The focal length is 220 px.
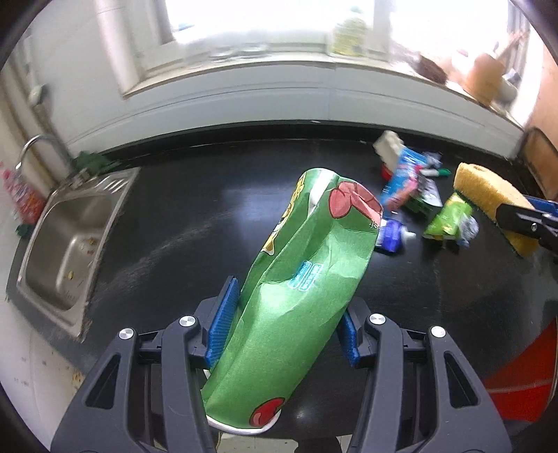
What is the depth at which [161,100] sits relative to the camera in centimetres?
34.9

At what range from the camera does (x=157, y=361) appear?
0.200ft

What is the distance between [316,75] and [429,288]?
0.407 meters

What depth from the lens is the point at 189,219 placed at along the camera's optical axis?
0.331 m

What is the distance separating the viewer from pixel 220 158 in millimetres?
411

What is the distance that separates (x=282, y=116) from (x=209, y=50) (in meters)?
0.218

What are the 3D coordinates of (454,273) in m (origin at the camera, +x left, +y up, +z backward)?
(-0.278, -0.074, -0.253)

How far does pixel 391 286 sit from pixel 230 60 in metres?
0.479

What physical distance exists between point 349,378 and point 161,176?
0.484 metres

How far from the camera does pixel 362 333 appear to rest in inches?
2.86

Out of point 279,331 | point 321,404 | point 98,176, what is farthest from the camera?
point 98,176

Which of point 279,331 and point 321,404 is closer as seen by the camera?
point 279,331

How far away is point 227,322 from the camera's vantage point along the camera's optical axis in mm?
87

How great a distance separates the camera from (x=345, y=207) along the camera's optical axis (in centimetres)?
9.8

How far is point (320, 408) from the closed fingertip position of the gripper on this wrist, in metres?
0.188

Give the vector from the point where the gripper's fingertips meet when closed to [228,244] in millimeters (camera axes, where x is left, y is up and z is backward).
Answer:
(73, 9, -171)

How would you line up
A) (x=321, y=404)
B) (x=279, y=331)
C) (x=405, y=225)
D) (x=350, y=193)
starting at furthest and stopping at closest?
(x=405, y=225), (x=321, y=404), (x=350, y=193), (x=279, y=331)

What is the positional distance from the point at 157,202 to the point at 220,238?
6.53 inches

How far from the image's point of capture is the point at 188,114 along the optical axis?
15.30 inches

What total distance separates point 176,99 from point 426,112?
547mm

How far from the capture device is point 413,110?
1.162ft

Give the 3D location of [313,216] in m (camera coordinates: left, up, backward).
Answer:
(-0.015, 0.005, -0.097)

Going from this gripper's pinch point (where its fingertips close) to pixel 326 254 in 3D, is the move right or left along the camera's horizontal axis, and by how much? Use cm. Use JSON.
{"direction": "right", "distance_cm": 2.1}

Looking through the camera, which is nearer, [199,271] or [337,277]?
[337,277]

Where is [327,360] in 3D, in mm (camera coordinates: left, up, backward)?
(-55, -157, -211)

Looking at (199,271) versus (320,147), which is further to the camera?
(320,147)

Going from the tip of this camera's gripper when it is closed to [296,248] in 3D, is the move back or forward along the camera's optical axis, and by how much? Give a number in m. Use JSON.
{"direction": "back", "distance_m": 0.037}
